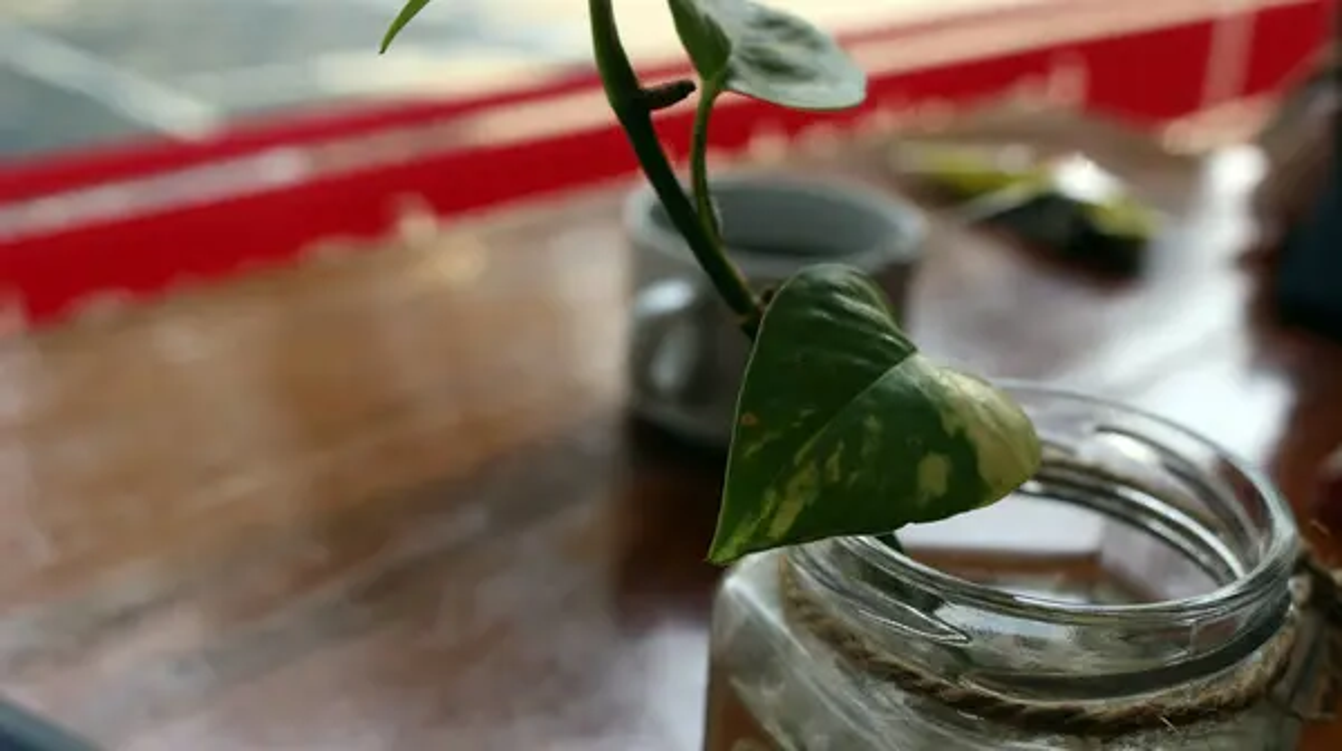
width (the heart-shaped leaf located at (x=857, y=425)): 1.5 in.
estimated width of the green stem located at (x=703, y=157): 0.1 in.
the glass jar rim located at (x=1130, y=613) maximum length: 2.8 in.
